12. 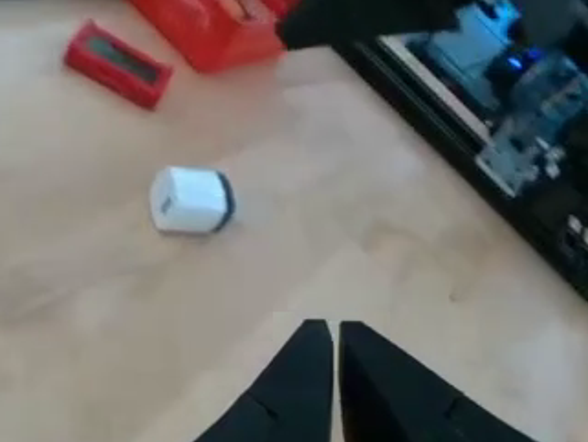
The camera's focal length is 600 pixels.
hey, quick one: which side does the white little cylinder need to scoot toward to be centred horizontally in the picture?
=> right
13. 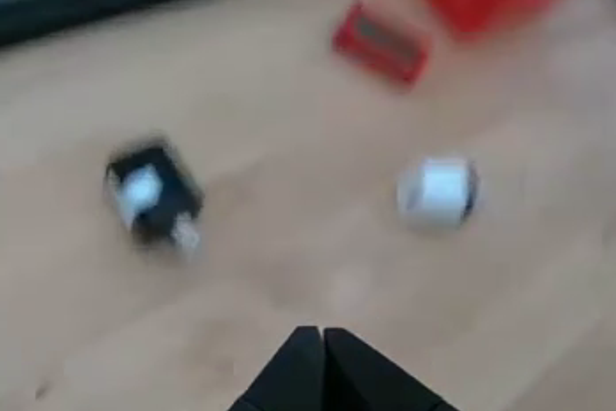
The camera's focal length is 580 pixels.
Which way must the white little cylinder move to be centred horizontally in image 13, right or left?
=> left
